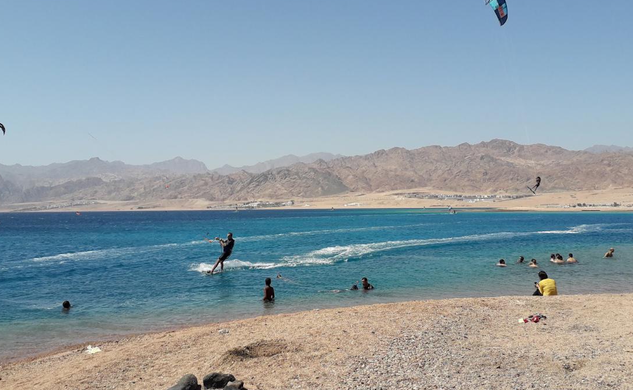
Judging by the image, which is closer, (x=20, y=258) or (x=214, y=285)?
(x=214, y=285)

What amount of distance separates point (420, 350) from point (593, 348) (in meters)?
4.42

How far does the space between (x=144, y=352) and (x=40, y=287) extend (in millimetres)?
19190

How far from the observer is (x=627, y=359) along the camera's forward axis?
10.4m

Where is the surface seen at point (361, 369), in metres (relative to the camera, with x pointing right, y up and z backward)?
(1.04, -4.03, -10.20)

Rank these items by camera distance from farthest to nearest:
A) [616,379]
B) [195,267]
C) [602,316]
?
[195,267] → [602,316] → [616,379]

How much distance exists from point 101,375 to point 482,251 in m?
34.7

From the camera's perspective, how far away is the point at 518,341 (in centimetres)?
1211

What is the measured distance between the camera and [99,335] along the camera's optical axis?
1748 centimetres

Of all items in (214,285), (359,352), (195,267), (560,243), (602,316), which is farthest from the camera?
(560,243)

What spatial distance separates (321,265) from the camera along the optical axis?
33842mm

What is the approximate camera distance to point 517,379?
945cm

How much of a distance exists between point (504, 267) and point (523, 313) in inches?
622

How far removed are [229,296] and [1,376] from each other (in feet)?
38.5

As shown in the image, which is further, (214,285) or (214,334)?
(214,285)

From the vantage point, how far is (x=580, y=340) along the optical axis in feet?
39.5

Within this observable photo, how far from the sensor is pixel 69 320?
2016cm

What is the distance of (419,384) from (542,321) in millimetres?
7242

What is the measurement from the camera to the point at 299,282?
2694 cm

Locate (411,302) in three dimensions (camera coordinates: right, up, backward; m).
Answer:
(3.97, -4.51, -18.40)

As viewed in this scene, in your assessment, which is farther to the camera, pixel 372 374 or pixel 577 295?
pixel 577 295

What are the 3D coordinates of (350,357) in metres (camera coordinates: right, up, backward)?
(0.85, -4.07, -11.09)

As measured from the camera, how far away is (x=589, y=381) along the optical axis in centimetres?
921
